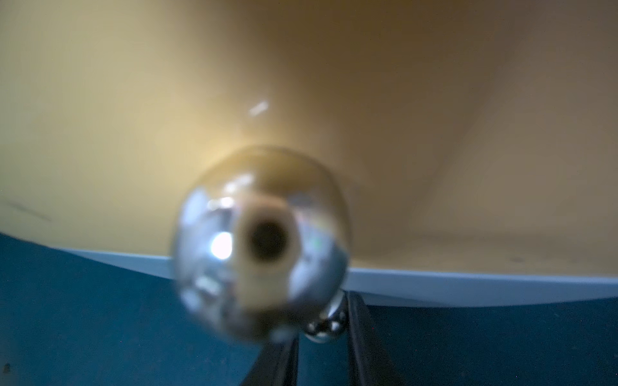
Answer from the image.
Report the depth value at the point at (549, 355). 12.3 cm
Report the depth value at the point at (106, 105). 4.5 cm
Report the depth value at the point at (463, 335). 13.1 cm
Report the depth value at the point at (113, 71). 4.2 cm
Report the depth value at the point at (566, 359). 12.1 cm
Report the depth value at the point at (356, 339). 7.0 cm
